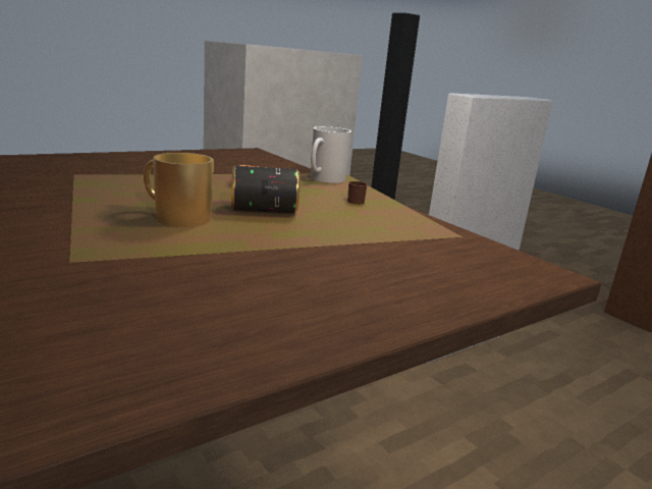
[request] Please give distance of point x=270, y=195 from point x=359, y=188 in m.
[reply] 0.199 metres
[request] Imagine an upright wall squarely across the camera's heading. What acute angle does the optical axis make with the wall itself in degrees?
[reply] 70 degrees
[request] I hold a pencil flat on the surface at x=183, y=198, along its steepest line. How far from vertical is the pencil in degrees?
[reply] 2 degrees
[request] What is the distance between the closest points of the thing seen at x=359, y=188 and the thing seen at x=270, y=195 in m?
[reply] 0.115 metres
